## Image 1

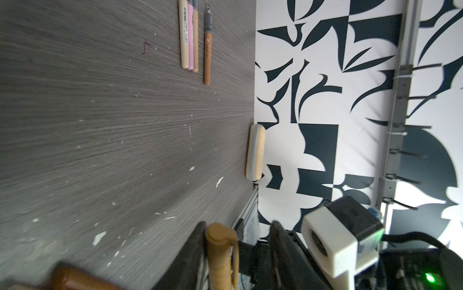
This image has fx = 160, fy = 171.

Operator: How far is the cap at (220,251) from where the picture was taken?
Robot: 3.2 in
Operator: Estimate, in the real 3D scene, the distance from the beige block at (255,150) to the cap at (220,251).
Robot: 17.8 in
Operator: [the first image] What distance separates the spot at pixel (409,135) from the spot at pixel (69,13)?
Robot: 30.0 in
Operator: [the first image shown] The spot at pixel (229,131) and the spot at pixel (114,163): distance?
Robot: 10.7 in
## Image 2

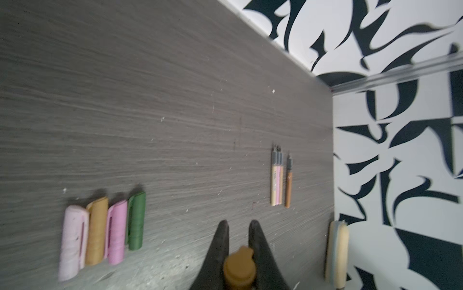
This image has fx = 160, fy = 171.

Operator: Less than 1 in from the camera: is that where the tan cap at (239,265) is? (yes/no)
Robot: no
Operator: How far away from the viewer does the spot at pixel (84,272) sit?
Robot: 6.4 in
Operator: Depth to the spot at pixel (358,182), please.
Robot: 24.3 in
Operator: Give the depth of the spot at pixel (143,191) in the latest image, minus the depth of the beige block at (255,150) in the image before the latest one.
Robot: -13.0 in
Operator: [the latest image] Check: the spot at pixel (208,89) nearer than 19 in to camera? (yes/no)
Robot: yes
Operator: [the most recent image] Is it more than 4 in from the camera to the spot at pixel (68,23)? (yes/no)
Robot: yes
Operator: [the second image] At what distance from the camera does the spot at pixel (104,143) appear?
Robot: 6.9 in
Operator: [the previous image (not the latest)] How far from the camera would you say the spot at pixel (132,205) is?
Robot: 6.8 in
